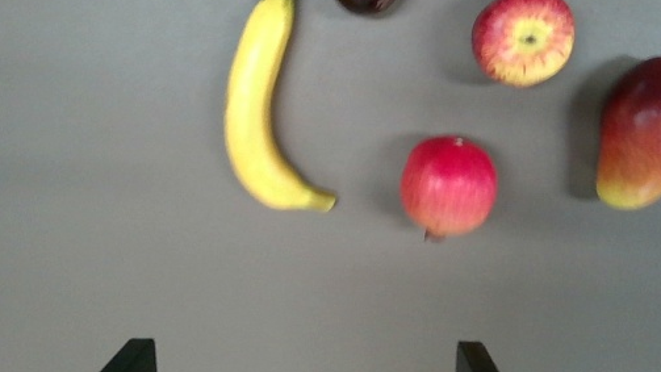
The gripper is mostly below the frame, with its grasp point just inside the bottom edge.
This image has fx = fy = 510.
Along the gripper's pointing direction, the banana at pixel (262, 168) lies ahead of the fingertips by 10.9 inches.
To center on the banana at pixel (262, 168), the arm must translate left.
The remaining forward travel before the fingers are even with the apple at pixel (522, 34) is 8.4 inches.
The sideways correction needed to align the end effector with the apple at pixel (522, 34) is 5.6 inches to the right.
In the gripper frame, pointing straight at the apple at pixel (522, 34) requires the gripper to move up.
